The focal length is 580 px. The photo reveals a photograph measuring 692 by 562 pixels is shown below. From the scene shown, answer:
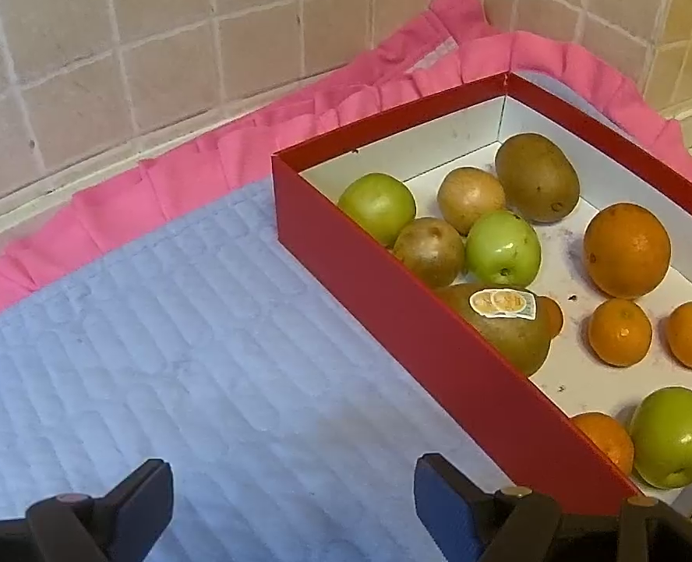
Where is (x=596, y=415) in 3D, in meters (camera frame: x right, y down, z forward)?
(0.115, 0.059, 0.244)

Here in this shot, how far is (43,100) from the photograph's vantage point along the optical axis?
33.1 centimetres

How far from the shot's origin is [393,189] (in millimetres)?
342

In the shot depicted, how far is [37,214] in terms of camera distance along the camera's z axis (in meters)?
0.360

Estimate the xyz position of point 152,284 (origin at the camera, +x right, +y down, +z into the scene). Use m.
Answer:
(-0.115, 0.001, 0.334)

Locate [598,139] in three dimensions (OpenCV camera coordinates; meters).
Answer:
(0.179, -0.101, 0.377)

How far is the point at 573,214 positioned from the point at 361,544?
0.278m

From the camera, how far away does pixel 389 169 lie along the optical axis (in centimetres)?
39.4

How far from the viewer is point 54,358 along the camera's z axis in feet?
0.966

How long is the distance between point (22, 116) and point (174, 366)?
0.196 meters

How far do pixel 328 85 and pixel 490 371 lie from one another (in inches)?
11.71

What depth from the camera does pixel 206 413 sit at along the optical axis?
277 mm

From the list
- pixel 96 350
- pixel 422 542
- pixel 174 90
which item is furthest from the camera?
pixel 174 90

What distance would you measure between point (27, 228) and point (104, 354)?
0.131 meters

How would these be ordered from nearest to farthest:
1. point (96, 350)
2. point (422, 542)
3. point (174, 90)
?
point (422, 542) < point (96, 350) < point (174, 90)

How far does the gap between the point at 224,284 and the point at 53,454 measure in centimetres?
13.8

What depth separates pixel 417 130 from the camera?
39.1cm

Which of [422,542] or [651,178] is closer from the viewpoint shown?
[422,542]

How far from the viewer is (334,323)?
12.67 inches

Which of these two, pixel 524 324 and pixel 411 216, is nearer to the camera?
pixel 524 324

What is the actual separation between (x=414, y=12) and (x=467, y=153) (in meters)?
0.153

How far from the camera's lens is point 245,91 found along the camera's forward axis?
1.412ft

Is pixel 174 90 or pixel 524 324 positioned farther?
pixel 174 90
